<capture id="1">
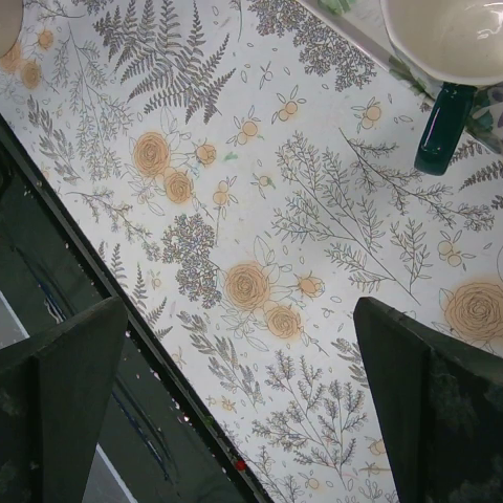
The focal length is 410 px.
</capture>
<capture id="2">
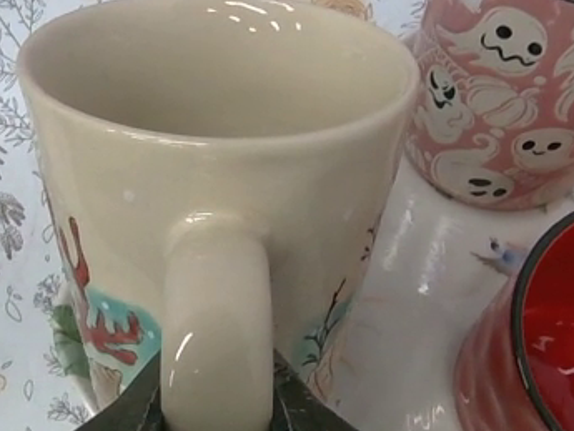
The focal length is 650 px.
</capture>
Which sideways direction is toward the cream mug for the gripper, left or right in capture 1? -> Right.
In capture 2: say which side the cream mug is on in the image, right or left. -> Left.
